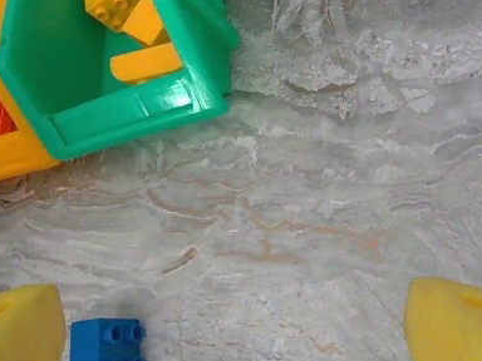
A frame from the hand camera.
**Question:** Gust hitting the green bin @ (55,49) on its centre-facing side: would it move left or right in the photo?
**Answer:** left

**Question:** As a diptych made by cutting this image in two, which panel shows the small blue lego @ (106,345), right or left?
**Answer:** left

